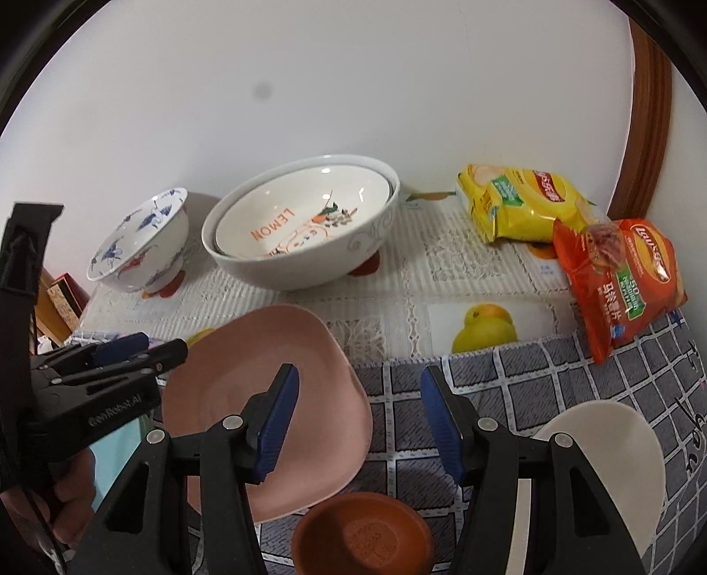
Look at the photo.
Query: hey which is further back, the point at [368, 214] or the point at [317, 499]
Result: the point at [368, 214]
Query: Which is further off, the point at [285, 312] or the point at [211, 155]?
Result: the point at [211, 155]
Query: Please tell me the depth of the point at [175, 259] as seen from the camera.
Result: approximately 28.2 cm
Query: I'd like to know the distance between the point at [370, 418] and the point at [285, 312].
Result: approximately 9.9 cm
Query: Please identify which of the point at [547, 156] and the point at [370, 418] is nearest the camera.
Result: the point at [370, 418]
